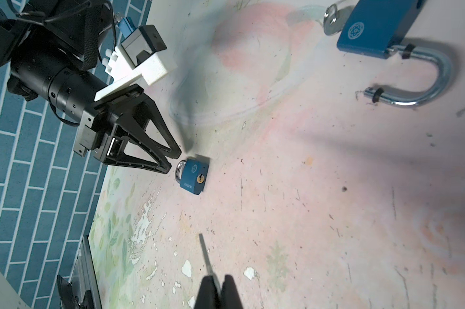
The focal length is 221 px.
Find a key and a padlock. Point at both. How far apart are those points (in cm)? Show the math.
Key: pixel (204, 252), depth: about 25.0 cm
Padlock: pixel (194, 177), depth: about 26.6 cm
Offset across the image: about 7.9 cm
Depth offset = 26.6 - 25.0 = 1.6 cm
Distance = sqrt(offset across the image^2 + depth offset^2) = sqrt(7.9^2 + 1.6^2) = 8.1 cm
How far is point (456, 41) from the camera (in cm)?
12.2
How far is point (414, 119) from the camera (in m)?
0.130
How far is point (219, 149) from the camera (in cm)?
26.3
